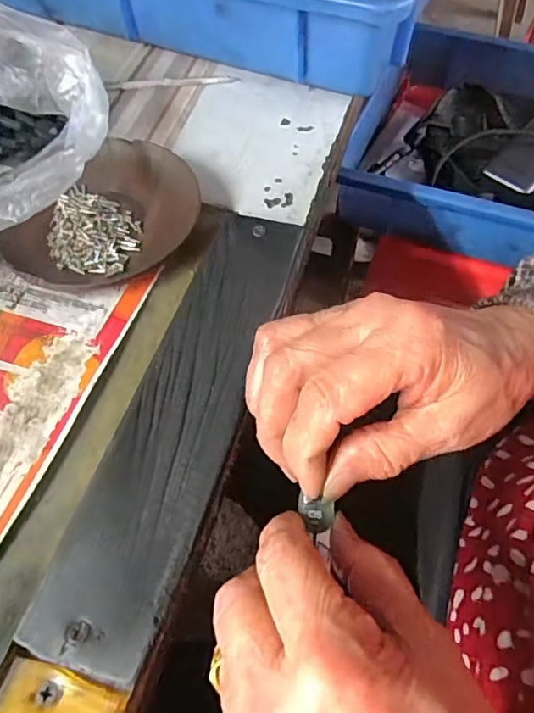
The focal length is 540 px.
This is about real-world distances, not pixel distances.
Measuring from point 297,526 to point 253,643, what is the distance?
41 mm

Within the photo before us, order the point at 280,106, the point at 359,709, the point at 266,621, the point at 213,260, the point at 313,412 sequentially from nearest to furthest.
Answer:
the point at 359,709 < the point at 266,621 < the point at 313,412 < the point at 213,260 < the point at 280,106

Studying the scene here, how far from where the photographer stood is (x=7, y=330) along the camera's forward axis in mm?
285

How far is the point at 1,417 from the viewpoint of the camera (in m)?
0.258

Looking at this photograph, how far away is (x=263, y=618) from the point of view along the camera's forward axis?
170 millimetres

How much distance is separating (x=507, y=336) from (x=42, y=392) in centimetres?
21.3

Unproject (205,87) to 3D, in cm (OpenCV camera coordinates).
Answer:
(-4.7, -20.7, 39.5)

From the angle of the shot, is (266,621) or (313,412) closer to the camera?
(266,621)

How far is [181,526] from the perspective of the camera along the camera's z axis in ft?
0.737

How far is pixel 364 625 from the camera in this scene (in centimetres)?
15.2

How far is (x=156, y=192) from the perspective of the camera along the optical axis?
0.317 metres

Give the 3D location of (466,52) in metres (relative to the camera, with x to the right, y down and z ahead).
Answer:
(0.236, -0.361, 0.594)

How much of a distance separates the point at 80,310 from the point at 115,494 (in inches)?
4.26

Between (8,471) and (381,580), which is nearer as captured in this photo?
(381,580)

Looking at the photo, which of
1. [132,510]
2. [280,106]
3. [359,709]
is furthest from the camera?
[280,106]

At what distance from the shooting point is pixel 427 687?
0.149m

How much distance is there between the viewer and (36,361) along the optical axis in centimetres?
27.3

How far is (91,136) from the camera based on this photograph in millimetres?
320

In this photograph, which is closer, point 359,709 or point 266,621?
point 359,709

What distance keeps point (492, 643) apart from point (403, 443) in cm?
13.9

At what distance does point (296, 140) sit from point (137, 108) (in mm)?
122

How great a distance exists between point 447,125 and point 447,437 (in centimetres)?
48.0

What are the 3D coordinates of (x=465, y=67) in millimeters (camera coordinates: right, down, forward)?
(239, -349, 607)
